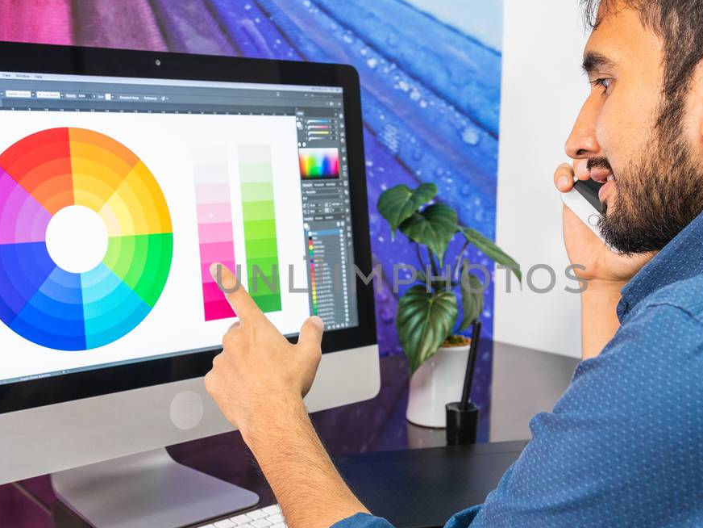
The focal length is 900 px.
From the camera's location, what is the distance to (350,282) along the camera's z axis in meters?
1.15

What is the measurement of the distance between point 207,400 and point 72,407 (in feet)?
0.52

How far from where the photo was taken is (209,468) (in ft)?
3.80

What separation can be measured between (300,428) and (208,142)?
356mm

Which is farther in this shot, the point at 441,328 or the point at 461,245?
the point at 461,245

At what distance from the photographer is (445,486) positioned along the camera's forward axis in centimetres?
104

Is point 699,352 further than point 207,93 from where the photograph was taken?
No

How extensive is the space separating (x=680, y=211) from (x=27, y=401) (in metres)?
0.65

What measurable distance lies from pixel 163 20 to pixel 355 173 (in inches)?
17.5

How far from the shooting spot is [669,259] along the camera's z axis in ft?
2.59

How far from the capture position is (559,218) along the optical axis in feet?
5.55

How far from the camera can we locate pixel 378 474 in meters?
1.08

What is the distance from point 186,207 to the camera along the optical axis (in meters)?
1.01

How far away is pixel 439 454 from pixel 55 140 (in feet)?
1.96

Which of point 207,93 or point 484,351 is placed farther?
point 484,351

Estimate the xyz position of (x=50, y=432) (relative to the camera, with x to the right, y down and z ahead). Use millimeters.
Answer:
(-300, 168, 914)

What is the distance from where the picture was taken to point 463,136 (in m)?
1.74

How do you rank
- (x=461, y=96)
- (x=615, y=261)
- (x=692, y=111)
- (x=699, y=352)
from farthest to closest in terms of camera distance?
(x=461, y=96), (x=615, y=261), (x=692, y=111), (x=699, y=352)

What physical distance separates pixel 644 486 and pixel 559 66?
124cm

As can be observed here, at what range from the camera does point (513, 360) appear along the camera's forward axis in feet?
5.60

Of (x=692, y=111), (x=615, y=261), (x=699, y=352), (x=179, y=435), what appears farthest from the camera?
(x=615, y=261)

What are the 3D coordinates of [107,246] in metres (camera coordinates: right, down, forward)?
(-0.25, -0.02, 0.95)

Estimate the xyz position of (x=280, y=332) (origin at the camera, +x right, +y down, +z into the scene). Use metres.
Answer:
(-0.08, 0.08, 1.04)
